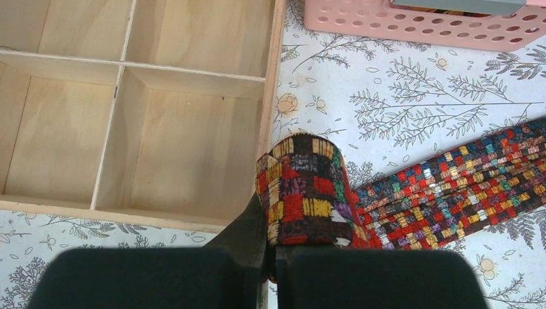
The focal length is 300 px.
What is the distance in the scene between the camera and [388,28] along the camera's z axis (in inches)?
9.77

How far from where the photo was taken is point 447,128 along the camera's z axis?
0.835ft

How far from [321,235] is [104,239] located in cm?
23.5

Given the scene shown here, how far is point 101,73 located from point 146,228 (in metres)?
0.13

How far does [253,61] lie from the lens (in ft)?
0.87

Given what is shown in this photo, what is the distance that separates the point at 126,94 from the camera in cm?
22.7

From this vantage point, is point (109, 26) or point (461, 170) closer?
point (461, 170)

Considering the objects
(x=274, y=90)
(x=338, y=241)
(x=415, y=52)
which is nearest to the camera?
(x=338, y=241)

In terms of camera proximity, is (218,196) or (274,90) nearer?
(274,90)

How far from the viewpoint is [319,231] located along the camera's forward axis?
3.04 inches

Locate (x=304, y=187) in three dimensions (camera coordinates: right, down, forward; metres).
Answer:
(0.009, 0.009, 0.087)

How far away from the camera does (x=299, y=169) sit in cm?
9.1

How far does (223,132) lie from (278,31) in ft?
0.30

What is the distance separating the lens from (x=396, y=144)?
0.25 metres

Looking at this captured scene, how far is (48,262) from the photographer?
24.7cm

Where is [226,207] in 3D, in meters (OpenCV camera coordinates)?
(-0.038, 0.044, 0.246)

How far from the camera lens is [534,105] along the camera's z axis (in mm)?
256

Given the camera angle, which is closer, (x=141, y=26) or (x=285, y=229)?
(x=285, y=229)

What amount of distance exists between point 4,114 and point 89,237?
122 mm

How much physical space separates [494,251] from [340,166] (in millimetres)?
225

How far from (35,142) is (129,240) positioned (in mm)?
119

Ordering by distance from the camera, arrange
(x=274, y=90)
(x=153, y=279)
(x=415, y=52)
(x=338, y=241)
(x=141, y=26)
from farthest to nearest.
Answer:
(x=415, y=52) > (x=141, y=26) > (x=274, y=90) > (x=338, y=241) > (x=153, y=279)

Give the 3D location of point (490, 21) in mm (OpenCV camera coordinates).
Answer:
(164, -100, 219)
